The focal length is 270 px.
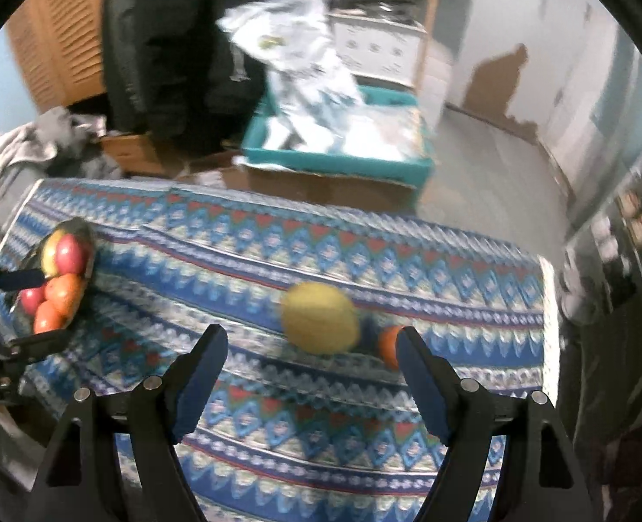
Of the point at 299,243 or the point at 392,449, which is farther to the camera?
the point at 299,243

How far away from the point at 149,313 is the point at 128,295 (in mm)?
38

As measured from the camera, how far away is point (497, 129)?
1181 mm

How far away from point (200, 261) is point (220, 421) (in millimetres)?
191

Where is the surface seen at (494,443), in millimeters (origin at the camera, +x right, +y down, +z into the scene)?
(203, 210, 205)

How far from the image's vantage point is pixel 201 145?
2.503 feet

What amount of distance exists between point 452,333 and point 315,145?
39.7cm

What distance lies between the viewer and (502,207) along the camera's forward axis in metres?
0.878

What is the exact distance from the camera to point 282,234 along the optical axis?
323mm

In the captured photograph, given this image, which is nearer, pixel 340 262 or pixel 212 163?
pixel 340 262

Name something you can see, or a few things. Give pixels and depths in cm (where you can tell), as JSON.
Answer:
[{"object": "bowl", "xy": [80, 236]}, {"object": "yellow-green fruit", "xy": [320, 319], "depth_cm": 23.6}, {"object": "small orange", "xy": [387, 345], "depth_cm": 24.9}]

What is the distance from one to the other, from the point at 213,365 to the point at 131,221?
370 millimetres

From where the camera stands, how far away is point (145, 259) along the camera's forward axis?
291 mm

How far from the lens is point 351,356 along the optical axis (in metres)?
0.273

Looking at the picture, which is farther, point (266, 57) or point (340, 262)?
point (266, 57)

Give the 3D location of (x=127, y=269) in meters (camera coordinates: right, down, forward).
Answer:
(-0.249, 0.012, 0.279)

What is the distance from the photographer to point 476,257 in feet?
1.013

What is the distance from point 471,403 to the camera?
2.50 inches
